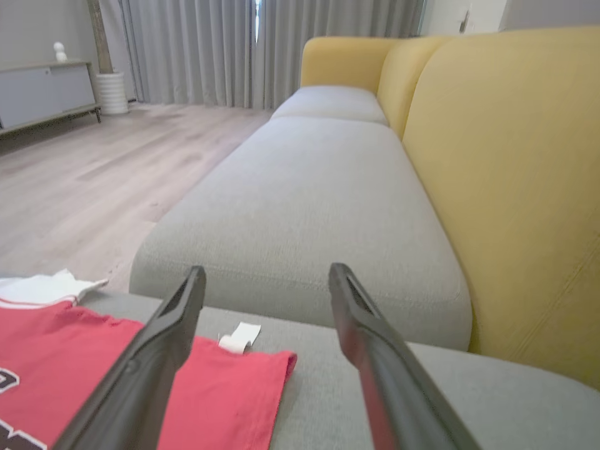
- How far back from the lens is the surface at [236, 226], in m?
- The camera is 0.521 m from the surface at [236, 226].
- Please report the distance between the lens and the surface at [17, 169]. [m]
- It's roughly 1.589 m from the lens.
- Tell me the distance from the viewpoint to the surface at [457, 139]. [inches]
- Around 28.8 in.
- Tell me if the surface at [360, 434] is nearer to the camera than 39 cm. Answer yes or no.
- Yes
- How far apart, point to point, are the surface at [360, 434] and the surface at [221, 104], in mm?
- 3696 mm or so.
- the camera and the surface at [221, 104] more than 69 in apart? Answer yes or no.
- Yes
